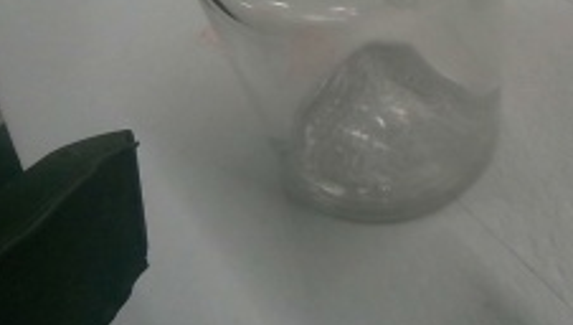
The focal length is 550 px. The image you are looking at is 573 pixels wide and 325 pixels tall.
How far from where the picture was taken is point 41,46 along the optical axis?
0.874 feet

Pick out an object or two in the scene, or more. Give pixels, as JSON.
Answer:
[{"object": "clear glass jar", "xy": [373, 67]}]

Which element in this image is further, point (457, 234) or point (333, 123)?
point (333, 123)

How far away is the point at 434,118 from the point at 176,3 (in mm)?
140

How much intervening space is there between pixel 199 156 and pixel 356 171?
2.31 inches

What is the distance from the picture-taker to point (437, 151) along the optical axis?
6.97 inches

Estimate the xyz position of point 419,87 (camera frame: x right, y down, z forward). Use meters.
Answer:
(0.048, -0.027, 0.191)

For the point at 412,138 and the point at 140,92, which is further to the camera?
the point at 140,92

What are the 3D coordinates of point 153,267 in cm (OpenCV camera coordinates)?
(-4.1, 3.3, 18.4)

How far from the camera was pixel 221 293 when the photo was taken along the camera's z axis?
6.80 inches

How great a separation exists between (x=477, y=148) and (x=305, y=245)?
0.207 feet

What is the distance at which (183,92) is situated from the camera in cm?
22.5

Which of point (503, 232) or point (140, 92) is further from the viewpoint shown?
point (140, 92)

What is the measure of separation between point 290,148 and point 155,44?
91 millimetres

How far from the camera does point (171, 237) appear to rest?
18.9cm

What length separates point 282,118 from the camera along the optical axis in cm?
20.2

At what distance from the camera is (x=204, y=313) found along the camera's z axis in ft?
0.560

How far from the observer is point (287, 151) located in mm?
195
